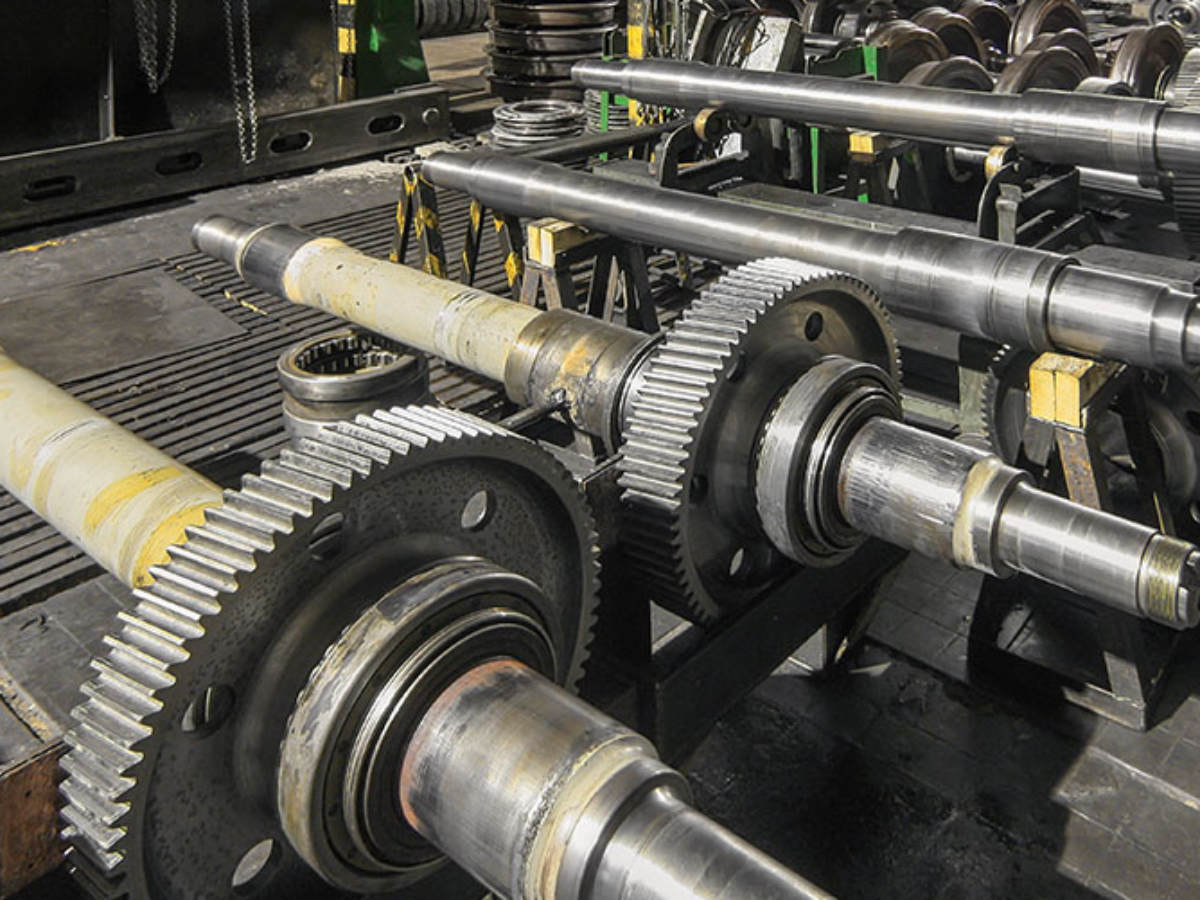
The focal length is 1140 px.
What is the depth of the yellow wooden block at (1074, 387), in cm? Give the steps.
Opposite edges: (1029, 368), (1108, 384)
Physical size ≈ 19.0 cm
Size in the image = √((1108 − 1029)² + (384 − 368)²) = 81 px
Distance = focal length × physical size ÷ size in the image = 1140 × 19.0 ÷ 81 = 267.4 cm
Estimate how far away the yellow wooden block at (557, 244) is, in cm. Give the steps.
Opposite edges: (526, 228), (599, 238)
Physical size ≈ 23.2 cm
Size in the image = √((599 − 526)² + (238 − 228)²) = 74 px
Distance = focal length × physical size ÷ size in the image = 1140 × 23.2 ÷ 74 = 357.4 cm
